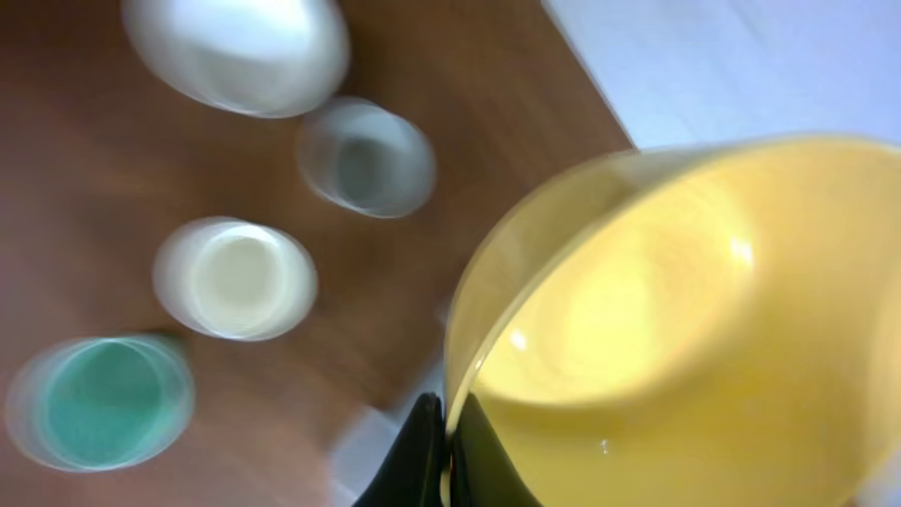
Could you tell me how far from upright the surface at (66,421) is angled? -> 24 deg
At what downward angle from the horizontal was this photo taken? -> 66 deg
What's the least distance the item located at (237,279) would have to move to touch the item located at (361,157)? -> 4.5 cm
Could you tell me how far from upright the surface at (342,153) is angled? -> 89 deg
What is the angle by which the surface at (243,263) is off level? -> 1 deg
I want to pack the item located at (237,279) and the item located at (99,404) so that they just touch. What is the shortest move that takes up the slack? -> 1.5 cm
